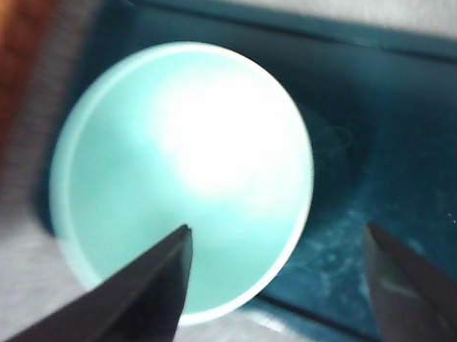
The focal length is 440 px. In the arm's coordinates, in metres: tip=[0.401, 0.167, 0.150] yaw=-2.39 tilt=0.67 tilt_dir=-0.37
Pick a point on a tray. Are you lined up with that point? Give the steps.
Tray: pixel (430, 128)
Where the gripper would land if it went straight down: (345, 236)
Error right in the picture ~ 0.044 m
Error up in the picture ~ 0.052 m
Picture right, in the arm's axes = (cos(yaw), sin(yaw)) = (cos(-2.39), sin(-2.39)) = (-0.731, -0.683)
Picture up, in the arm's axes = (-sin(yaw), cos(yaw)) = (0.683, -0.731)
Move = error right * picture right + error up * picture up = 0.044 * (-0.731, -0.683) + 0.052 * (0.683, -0.731) = (0.003, -0.068) m
Goal = tip + move = (0.401, 0.167) + (0.003, -0.068) = (0.404, 0.099) m
Distance to move = sqrt(0.003**2 + (-0.068)**2) = 0.068 m
Lined up (within 0.02 m)? 0.068 >= 0.02, so no
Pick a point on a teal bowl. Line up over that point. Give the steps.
Teal bowl: pixel (186, 134)
Where the gripper would land if it went straight down: (345, 236)
Error right in the picture ~ -0.086 m
Error up in the picture ~ 0.054 m
Picture right, in the arm's axes = (cos(yaw), sin(yaw)) = (cos(-2.39), sin(-2.39)) = (-0.731, -0.683)
Picture up, in the arm's axes = (-sin(yaw), cos(yaw)) = (0.683, -0.731)
Move = error right * picture right + error up * picture up = -0.086 * (-0.731, -0.683) + 0.054 * (0.683, -0.731) = (0.100, 0.019) m
Goal = tip + move = (0.401, 0.167) + (0.100, 0.019) = (0.501, 0.186) m
Distance to move = sqrt(0.100**2 + 0.019**2) = 0.102 m
Lined up before the move (within 0.02 m)? 0.102 >= 0.02, so no
